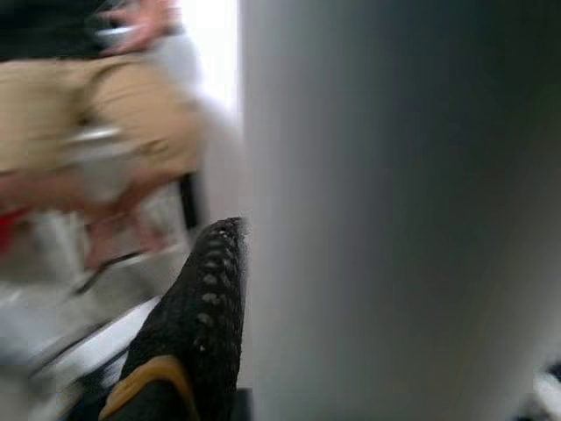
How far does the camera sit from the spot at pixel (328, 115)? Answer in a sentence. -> The estimated depth of the spot at pixel (328, 115) from the camera is 5.1 centimetres.
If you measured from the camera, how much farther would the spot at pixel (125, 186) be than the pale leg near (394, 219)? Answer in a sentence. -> Measured from the camera, the spot at pixel (125, 186) sits behind the pale leg near (394, 219) by 82.1 centimetres.
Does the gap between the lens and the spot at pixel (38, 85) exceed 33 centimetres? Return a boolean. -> True
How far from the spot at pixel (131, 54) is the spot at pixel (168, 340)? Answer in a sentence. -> The 3D distance between the spot at pixel (168, 340) and the spot at pixel (131, 54) comes to 96.0 centimetres.
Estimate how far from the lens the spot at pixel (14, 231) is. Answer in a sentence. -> The z-distance from the camera to the spot at pixel (14, 231) is 85.7 centimetres.
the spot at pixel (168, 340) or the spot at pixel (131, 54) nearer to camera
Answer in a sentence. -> Between the spot at pixel (131, 54) and the spot at pixel (168, 340), the nearer to the camera turns out to be the spot at pixel (168, 340).
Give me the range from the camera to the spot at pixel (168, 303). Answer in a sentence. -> From the viewpoint of this photo, the spot at pixel (168, 303) is 6.5 centimetres away.
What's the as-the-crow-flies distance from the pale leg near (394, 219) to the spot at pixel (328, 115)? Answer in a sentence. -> From the pale leg near (394, 219) to the spot at pixel (328, 115) it is 1.8 centimetres.
